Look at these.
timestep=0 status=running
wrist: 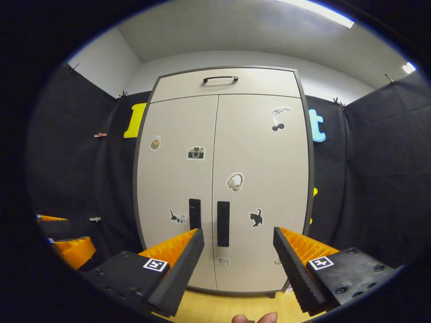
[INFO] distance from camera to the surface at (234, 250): 32.9 cm
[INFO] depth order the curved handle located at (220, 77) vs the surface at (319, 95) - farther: the surface at (319, 95)
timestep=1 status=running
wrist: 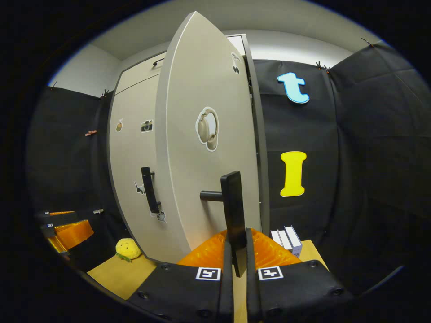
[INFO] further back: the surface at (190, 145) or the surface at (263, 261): the surface at (190, 145)
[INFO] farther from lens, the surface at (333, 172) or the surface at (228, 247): the surface at (333, 172)
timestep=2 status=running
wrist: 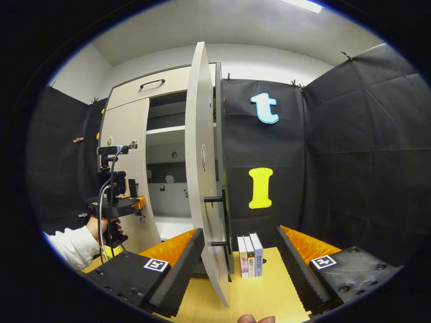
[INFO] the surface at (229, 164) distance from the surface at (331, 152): 57.8 cm
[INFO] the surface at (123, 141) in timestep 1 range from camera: 32.3 cm
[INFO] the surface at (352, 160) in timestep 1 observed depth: 49.9 cm
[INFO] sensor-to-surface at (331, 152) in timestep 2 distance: 58.8 cm
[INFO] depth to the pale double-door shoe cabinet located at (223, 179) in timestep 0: 35.6 cm
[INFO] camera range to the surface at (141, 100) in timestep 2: 37.1 cm
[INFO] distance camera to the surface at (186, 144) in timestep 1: 11.9 cm
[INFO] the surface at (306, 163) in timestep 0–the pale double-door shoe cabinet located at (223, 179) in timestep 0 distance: 22.1 cm
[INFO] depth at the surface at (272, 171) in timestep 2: 78.6 cm
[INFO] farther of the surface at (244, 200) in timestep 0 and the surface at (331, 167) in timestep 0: the surface at (331, 167) in timestep 0
